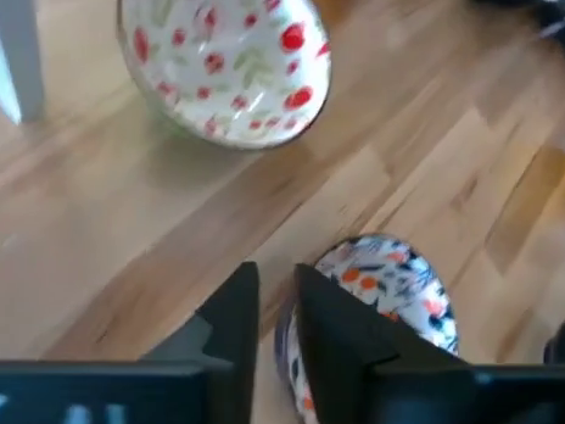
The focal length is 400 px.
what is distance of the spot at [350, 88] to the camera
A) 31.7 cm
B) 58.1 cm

A) 31.7 cm

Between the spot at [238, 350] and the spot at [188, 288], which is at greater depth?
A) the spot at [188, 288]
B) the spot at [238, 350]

A) the spot at [188, 288]

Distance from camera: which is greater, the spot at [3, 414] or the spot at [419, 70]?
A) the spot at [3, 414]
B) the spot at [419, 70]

B) the spot at [419, 70]

